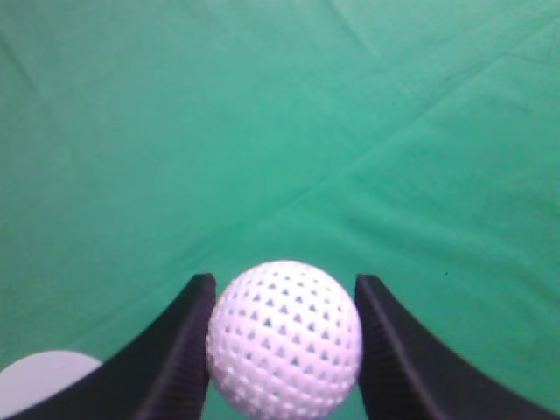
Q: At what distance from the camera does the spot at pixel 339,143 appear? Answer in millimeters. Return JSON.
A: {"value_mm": 310}
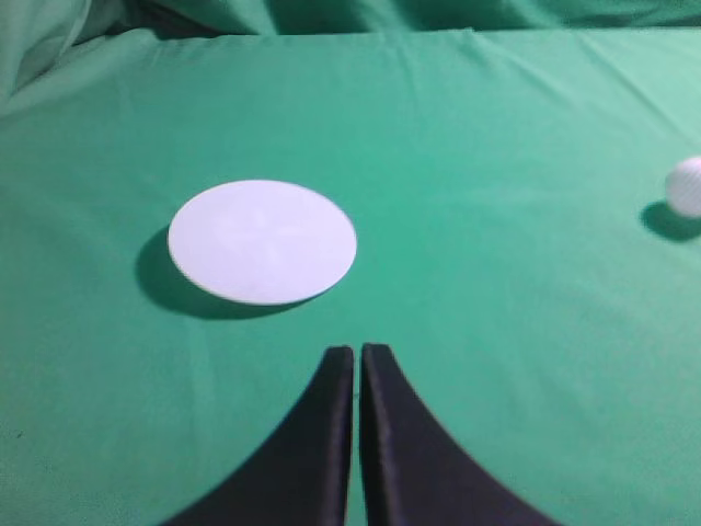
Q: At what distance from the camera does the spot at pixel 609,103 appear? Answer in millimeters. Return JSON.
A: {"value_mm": 515}
